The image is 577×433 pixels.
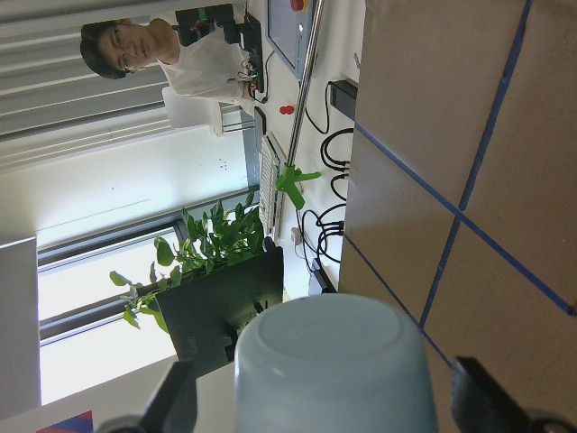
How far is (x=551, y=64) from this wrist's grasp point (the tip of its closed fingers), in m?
0.33

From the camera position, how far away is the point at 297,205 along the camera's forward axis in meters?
1.06

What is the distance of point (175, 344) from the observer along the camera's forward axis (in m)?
1.07

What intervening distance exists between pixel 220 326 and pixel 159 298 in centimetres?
23.2

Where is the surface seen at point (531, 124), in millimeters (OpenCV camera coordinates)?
(218, -83, 378)

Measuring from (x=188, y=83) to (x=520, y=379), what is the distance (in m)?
1.35

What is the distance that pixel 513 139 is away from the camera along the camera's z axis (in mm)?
401

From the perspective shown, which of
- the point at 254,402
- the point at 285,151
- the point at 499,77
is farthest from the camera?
the point at 285,151

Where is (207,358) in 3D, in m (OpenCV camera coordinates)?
(-0.233, 0.400, 1.182)

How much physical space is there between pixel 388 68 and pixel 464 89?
0.13 meters

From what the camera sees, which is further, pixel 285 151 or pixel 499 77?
pixel 285 151

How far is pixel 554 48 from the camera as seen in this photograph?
33.8 cm

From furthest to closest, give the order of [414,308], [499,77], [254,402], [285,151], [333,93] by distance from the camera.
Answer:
[285,151] > [333,93] > [414,308] > [499,77] > [254,402]

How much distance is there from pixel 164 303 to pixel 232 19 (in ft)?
2.45

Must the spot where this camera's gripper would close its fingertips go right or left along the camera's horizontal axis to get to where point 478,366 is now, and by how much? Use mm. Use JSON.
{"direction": "right", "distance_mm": 49}

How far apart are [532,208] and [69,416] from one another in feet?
8.77

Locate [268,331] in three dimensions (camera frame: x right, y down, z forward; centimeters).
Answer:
(-0.7, 3.4, 12.6)

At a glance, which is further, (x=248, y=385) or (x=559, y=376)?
(x=559, y=376)

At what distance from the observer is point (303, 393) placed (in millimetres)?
109

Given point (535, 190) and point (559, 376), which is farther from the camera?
point (559, 376)

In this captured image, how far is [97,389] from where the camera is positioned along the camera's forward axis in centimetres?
245.7

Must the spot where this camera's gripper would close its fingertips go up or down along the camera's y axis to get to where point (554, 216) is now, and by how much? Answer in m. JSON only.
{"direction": "up", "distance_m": 0.057}

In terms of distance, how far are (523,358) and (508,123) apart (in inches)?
10.55

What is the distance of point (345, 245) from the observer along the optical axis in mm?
828

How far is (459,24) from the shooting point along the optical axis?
16.48 inches

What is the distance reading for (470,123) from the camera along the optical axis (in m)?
0.44

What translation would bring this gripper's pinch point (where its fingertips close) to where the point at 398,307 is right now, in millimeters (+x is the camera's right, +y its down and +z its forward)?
(170, 95, 548)
